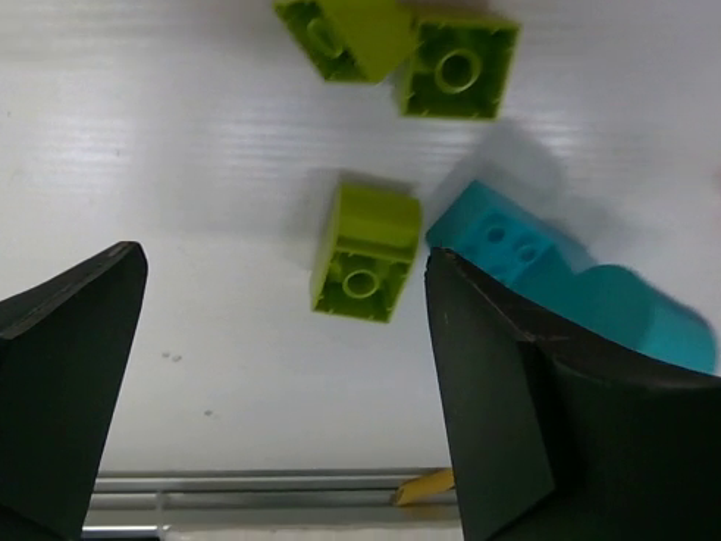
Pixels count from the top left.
**Question:** Is it wrong to say the green brick near (366,247) isn't to the left of the cyan brick near (522,255)?
**Answer:** yes

**Question:** If this image were displayed mirrored, would the cyan brick near (522,255) show up on the right or left half?
**Answer:** left

